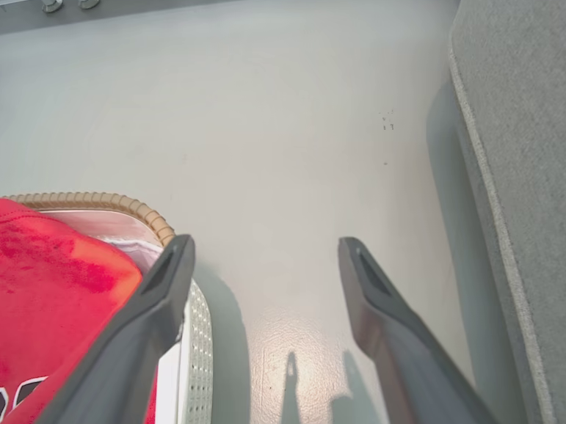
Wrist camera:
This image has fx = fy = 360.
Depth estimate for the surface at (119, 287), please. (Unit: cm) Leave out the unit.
24.7
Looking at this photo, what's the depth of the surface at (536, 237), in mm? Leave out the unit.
203
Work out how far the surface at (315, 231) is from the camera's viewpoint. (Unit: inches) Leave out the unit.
14.8
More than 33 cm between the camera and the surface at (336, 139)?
yes
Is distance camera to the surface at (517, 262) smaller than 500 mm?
yes
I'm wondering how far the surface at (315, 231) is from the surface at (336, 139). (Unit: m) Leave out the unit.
0.118
